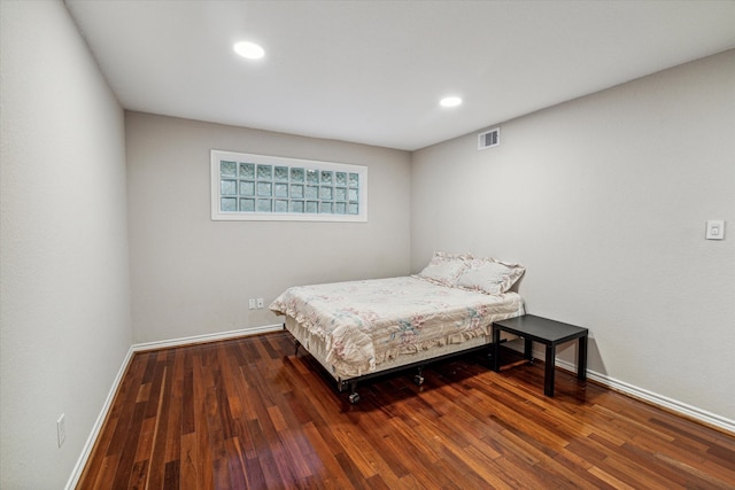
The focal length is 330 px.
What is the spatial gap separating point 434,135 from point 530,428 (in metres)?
3.25

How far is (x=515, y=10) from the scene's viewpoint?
5.73 ft

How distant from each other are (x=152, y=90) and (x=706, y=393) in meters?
4.68

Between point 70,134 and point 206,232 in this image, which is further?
point 206,232

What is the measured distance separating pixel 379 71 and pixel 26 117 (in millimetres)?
1973

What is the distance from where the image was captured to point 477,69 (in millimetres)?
2400

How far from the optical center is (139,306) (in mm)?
3377

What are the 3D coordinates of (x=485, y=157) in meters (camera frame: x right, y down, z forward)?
(1.34, -1.00, 3.80)

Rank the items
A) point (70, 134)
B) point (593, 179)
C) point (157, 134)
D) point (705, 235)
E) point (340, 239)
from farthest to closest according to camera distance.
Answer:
1. point (340, 239)
2. point (157, 134)
3. point (593, 179)
4. point (705, 235)
5. point (70, 134)

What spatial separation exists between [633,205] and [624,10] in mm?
1417

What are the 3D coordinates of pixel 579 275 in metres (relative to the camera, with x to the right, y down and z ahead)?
(1.86, 0.27, 2.92)

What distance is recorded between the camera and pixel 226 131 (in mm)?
3717

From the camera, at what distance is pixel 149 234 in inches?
134

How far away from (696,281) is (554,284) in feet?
3.26

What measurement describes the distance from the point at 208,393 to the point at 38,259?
64.4 inches

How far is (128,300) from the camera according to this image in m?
3.22

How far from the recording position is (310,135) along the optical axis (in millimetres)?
4148

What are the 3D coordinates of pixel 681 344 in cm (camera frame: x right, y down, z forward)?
(220, 70, 232)

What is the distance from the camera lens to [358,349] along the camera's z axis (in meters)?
2.38

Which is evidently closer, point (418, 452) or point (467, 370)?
point (418, 452)

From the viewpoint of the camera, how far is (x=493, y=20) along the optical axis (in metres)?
1.83

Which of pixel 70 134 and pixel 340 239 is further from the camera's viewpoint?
pixel 340 239

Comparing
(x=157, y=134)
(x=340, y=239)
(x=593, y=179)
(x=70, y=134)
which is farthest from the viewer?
(x=340, y=239)
